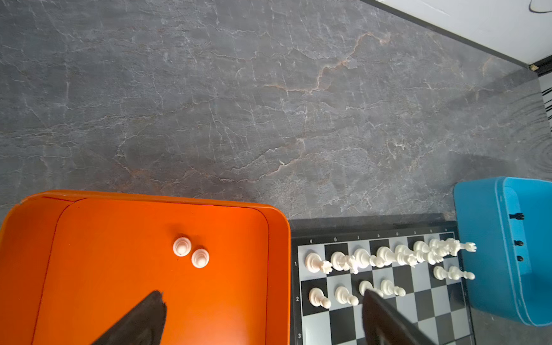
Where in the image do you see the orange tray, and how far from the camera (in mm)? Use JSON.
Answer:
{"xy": [110, 314], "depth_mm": 162}

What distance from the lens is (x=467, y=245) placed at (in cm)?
28.7

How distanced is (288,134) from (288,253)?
13.7 centimetres

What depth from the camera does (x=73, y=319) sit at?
0.153m

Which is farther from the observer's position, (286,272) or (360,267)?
(360,267)

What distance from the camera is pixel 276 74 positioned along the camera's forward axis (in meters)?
0.270

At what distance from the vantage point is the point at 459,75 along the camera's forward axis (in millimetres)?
429

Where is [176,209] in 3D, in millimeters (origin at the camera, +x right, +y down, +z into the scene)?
(-94, 32, 195)

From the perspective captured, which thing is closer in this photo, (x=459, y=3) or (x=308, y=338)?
(x=308, y=338)

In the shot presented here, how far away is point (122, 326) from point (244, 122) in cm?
20.3

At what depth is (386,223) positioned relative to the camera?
0.295 meters

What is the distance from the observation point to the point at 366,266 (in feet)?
0.820

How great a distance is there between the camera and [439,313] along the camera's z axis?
281 mm

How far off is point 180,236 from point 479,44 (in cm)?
70.8

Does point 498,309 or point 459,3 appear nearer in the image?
point 498,309

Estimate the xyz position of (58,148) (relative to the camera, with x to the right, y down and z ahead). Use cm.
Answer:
(-18.6, -1.9, 17.1)

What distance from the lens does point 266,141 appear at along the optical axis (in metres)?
0.248

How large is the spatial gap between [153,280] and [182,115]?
0.490 ft
